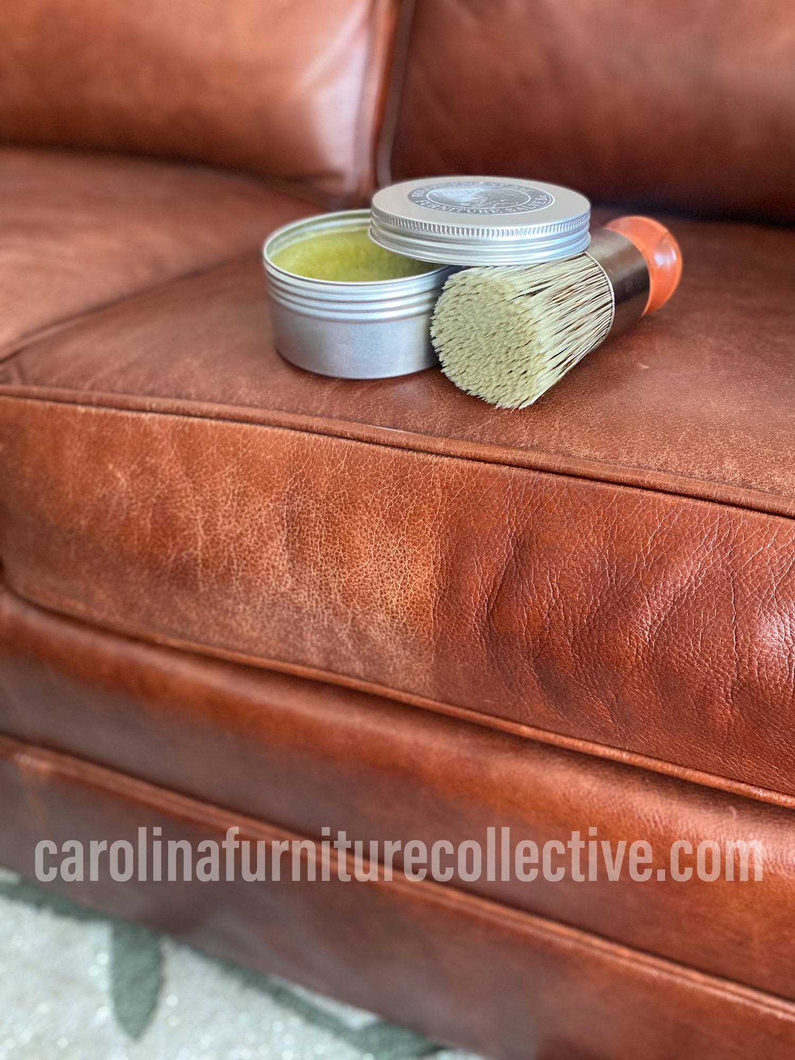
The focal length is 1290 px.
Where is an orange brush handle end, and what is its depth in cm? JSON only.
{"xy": [653, 255], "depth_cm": 54.6}
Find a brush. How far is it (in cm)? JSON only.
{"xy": [550, 311], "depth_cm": 48.0}
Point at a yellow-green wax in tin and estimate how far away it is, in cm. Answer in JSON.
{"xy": [345, 258], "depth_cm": 55.2}
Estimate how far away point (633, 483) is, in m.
0.46
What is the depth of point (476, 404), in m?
0.51
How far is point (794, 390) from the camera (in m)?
0.50
